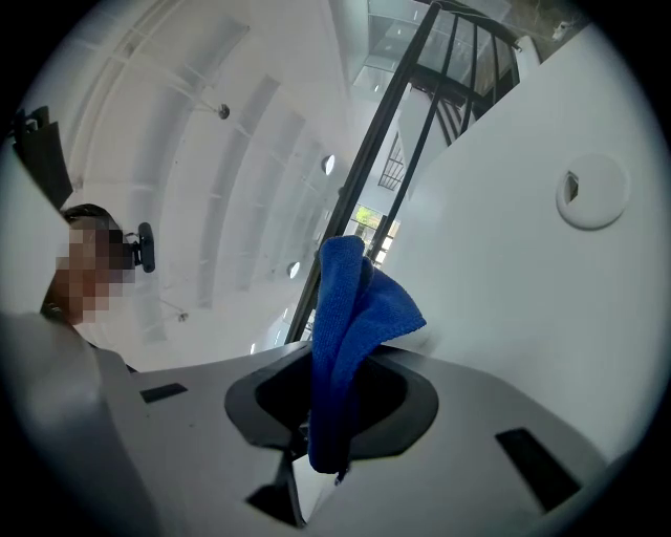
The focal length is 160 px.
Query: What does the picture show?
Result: A fisheye view from a gripper holding a blue cloth in a white-walled interior, with dark metal railings above and a person with a pixelated face at the left.
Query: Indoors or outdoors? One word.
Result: Indoors
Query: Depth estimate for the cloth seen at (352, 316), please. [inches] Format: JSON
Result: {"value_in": 3.7}
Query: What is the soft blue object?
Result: A folded cloth
